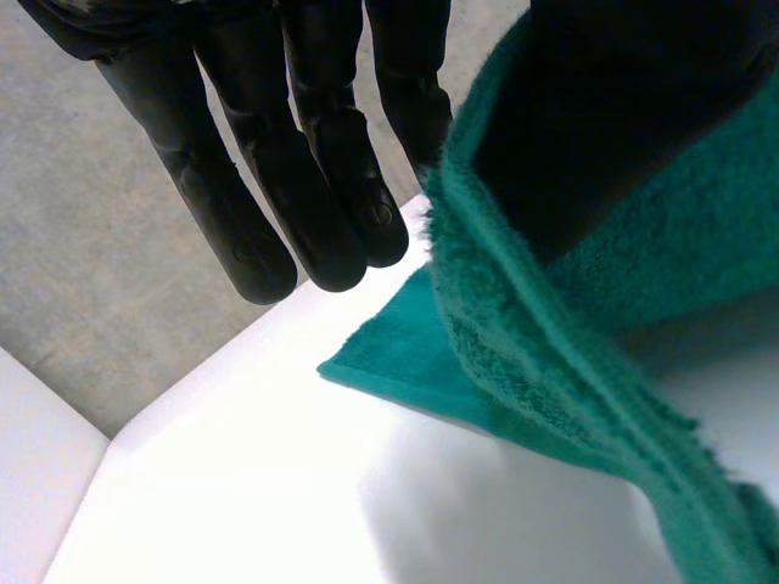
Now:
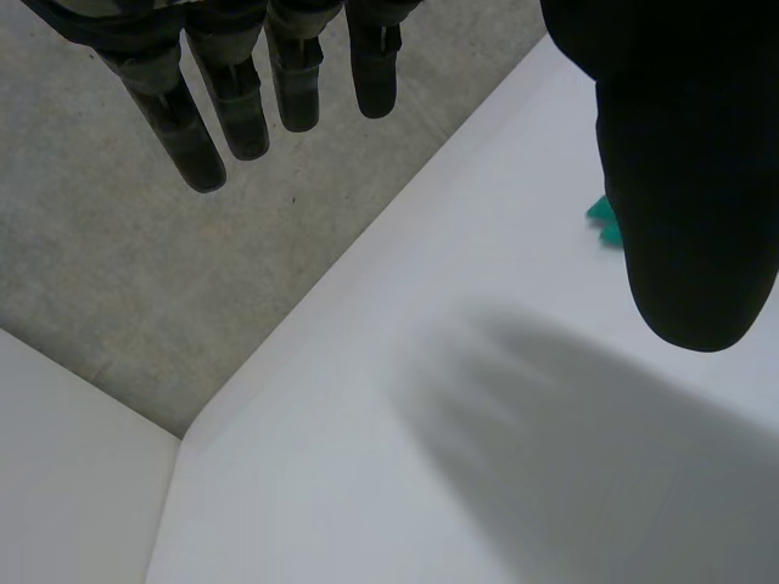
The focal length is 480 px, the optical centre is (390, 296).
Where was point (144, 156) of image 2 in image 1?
[129, 162]
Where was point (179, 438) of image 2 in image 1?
[109, 438]
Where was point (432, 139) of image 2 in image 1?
[402, 193]
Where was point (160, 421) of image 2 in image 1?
[92, 419]
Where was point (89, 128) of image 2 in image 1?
[82, 128]
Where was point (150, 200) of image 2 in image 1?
[127, 203]
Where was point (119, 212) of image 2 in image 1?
[95, 210]
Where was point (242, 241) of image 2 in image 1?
[209, 256]
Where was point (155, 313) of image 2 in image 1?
[110, 311]
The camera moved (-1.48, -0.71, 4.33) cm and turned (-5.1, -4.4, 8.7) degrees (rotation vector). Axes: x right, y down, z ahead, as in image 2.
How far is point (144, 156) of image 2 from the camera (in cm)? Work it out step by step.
In image 1: (129, 162)
Lens distortion: small
Corrected for the turn = (129, 162) rotated by (5.1, 4.4, -8.7) degrees = (149, 159)
Disparity in x = 149 − 144 = 5 px, too small to triangulate
Depth ≈ 58.2 cm
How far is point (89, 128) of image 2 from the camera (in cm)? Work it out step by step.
In image 1: (82, 128)
Lens distortion: small
Corrected for the turn = (82, 128) rotated by (5.1, 4.4, -8.7) degrees = (99, 134)
Disparity in x = 99 − 89 = 10 px
Pixels from centre = 99 − 390 = -291 px
Depth = (focal length × move right − pixels from centre × move ahead) ÷ disparity = (480 × (-1.48) − (-291) × 4.33) ÷ 10 = (-710.4 − (-1260.03)) ÷ 10 = 549.63 ÷ 10 = 55.0 cm
